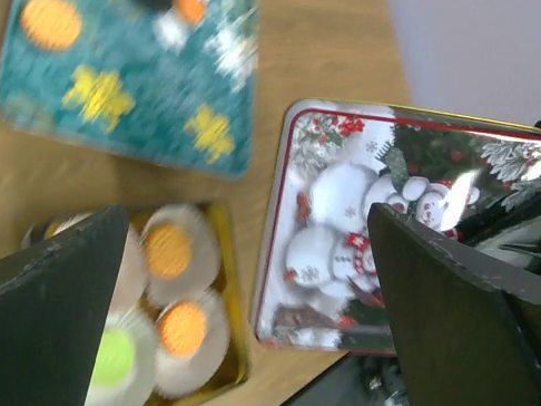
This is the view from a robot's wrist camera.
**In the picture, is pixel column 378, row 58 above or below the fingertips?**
Above

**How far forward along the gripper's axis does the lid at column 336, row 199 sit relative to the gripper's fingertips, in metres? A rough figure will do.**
0.07 metres

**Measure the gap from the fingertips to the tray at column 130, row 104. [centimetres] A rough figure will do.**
31 centimetres

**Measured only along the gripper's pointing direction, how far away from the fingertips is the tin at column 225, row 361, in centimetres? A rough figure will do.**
4 centimetres

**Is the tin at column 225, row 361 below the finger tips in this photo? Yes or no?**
Yes

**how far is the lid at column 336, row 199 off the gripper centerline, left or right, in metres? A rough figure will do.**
Right: 0.05 metres

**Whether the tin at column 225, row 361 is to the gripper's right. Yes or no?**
No

